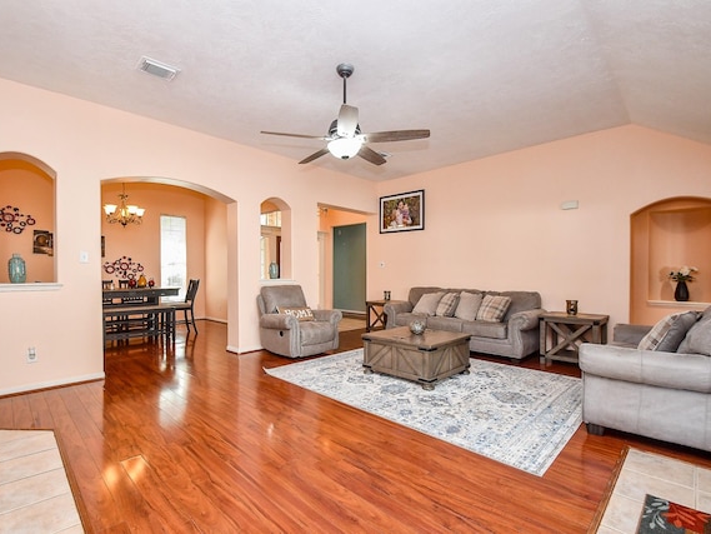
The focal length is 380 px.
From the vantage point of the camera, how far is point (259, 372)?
4.35 m

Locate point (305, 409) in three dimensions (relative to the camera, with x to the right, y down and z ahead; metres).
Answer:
(-0.43, 1.22, 3.20)

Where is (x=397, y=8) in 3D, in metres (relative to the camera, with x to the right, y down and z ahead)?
(0.28, -1.73, 2.52)

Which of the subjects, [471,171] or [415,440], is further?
[471,171]

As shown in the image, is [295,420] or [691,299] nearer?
[295,420]

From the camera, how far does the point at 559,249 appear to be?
17.5ft

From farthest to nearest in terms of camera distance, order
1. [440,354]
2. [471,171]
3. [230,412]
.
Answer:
1. [471,171]
2. [440,354]
3. [230,412]

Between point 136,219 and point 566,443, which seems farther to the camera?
point 136,219

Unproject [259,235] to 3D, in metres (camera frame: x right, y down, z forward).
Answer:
(-1.43, -0.46, 5.53)

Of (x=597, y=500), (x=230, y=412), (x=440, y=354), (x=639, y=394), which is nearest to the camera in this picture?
(x=597, y=500)

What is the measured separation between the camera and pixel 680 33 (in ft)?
8.21

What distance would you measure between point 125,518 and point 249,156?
461 cm

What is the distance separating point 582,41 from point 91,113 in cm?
473

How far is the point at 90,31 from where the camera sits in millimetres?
2785

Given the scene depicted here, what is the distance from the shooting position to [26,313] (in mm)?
3677

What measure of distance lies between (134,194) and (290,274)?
4410mm

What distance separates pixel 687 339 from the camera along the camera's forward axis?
103 inches

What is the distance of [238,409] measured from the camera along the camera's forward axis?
3.19 metres

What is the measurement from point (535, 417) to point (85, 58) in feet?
15.6

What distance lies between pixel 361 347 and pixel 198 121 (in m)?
3.77

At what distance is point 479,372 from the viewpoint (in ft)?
14.1

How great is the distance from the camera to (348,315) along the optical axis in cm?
954

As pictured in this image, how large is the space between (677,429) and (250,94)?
4.39 meters
